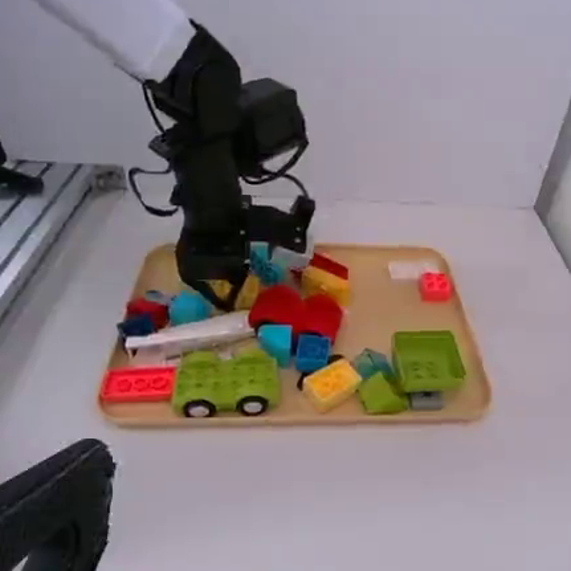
1. what is distance of the light yellow block @ (331, 384) to the camera
A. 19.5 inches B. 29.9 inches
A
2. what is distance of the green box @ (428, 362) to the camera
A. 8.7 inches B. 13.5 inches C. 20.8 inches D. 32.1 inches
C
3. gripper to the light yellow block @ (331, 384): go left or go right?
A. left B. right
A
4. side-to-side offset of the green box @ (428, 362) from fingertips
A. right: 2.7 inches B. left: 2.7 inches
A
